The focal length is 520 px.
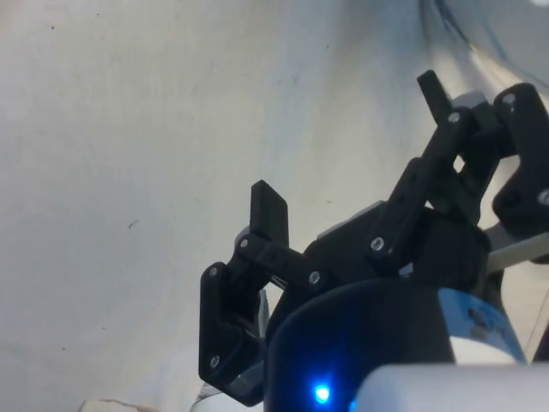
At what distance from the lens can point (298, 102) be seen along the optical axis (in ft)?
1.74

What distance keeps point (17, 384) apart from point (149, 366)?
0.595 ft

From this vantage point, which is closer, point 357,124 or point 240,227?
point 357,124

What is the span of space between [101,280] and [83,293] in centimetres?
3.1

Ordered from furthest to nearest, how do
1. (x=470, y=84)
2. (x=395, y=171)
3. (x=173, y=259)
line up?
1. (x=173, y=259)
2. (x=395, y=171)
3. (x=470, y=84)

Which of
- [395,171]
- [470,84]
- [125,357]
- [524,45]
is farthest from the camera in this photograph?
[125,357]

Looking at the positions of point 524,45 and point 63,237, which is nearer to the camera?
point 524,45

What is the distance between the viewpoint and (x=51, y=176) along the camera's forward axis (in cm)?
55.0

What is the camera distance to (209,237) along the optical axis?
0.61m

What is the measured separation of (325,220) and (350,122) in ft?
0.41

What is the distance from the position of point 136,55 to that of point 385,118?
25.6 centimetres

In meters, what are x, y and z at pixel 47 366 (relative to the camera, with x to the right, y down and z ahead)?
(-0.306, 0.201, 0.703)

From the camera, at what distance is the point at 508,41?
393 millimetres

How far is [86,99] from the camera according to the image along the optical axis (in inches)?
20.06

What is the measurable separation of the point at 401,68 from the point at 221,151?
200 mm

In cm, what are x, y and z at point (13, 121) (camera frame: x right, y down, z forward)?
(-25.7, -9.2, 51.4)

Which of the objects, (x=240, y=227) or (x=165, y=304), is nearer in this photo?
(x=240, y=227)

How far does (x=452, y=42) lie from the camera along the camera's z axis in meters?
0.51

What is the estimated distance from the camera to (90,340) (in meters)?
0.68

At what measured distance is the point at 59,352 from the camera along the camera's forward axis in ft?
2.27

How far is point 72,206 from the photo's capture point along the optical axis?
57.2cm

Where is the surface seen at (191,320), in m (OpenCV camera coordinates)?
(-0.110, 0.137, 0.681)

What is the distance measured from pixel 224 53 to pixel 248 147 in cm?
10.1
